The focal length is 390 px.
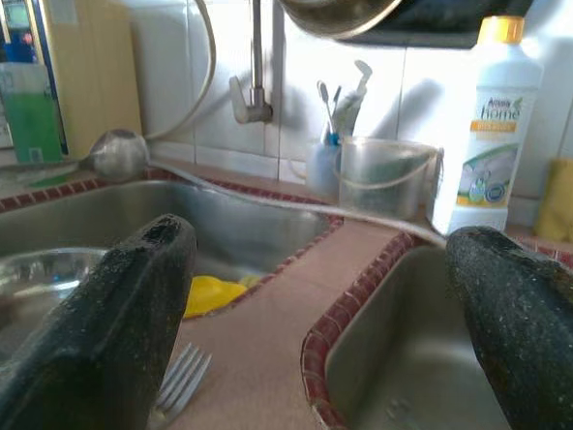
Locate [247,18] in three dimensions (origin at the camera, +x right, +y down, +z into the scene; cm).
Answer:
(-6.2, -30.9, 61.3)

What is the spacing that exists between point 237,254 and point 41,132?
339 mm

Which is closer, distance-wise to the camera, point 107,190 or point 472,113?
point 472,113

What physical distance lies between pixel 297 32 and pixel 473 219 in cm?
36.5

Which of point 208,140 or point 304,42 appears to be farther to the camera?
point 208,140

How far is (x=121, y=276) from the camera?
0.07m

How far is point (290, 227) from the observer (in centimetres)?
56.0

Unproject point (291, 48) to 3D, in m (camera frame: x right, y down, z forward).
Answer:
(0.008, -0.250, 0.586)

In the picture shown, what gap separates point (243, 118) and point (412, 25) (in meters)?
0.26

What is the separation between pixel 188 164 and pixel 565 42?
0.59 meters

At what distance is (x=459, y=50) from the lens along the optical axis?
1.548ft

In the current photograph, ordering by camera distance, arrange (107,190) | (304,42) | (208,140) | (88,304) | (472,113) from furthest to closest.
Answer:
1. (208,140)
2. (107,190)
3. (304,42)
4. (472,113)
5. (88,304)

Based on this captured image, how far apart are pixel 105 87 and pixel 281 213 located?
1.296 feet

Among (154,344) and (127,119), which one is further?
(127,119)

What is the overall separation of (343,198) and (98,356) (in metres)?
0.45

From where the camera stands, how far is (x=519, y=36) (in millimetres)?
379

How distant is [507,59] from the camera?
14.60 inches

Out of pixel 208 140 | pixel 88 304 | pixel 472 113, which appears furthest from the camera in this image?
pixel 208 140

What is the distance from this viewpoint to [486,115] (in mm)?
388

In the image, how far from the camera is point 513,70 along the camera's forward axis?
372 millimetres

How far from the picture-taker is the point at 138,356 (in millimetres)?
66

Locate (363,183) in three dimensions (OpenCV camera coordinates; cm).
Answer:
(9.0, -3.7, 45.6)

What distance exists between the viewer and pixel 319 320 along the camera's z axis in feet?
0.95
